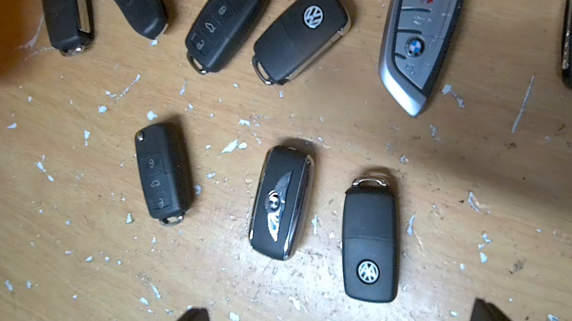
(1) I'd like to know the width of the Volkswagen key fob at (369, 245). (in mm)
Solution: approximately 32mm
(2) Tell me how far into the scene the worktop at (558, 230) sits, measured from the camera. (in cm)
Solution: approximately 17.2cm
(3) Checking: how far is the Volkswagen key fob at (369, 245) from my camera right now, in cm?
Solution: approximately 18.1cm
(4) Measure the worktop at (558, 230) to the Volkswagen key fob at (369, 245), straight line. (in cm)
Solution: approximately 10.4cm
